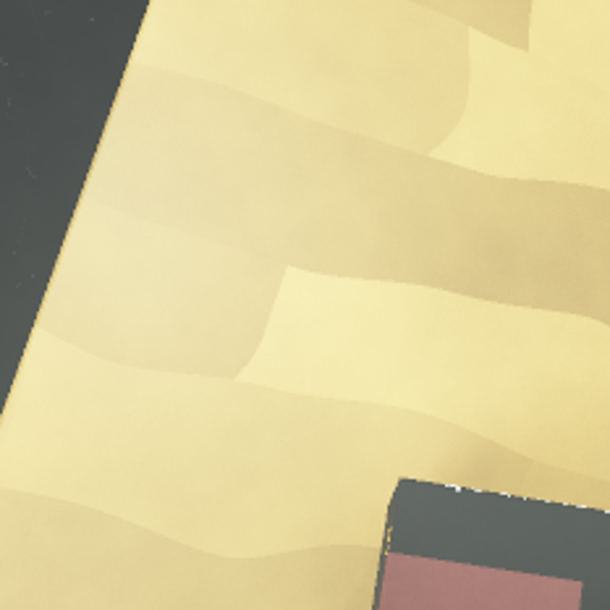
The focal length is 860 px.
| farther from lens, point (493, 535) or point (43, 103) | point (43, 103) |
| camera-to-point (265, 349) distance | 288 millimetres |
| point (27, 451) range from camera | 283 millimetres |
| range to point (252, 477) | 275 millimetres |
